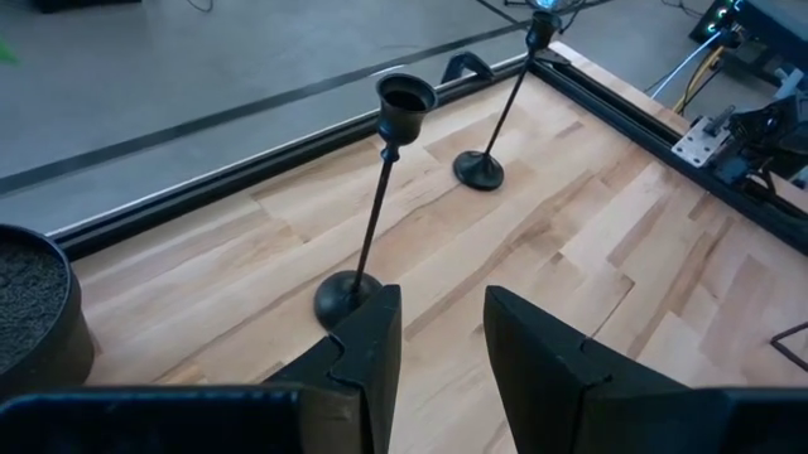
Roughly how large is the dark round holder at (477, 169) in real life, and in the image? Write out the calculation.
Physical size ≈ 6.9 cm
Edges: (453, 171), (503, 171)
Size in pixels = 503 − 453 = 50 px
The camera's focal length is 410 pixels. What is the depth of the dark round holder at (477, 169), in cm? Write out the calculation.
Depth = focal length × physical size / size in pixels = 410 × 6.9 / 50 = 56.6 cm
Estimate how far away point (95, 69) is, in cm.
174.6
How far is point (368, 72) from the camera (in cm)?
217.3
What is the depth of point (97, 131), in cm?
154.7
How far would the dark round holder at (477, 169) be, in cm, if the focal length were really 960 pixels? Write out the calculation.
Depth = focal length × physical size / size in pixels = 960 × 6.9 / 50 = 132.5 cm
